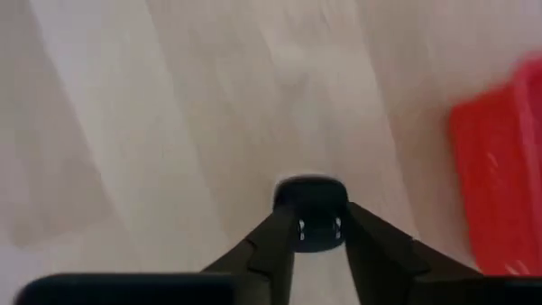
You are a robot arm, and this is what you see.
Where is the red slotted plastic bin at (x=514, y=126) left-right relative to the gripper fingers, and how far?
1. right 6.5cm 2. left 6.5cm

1.

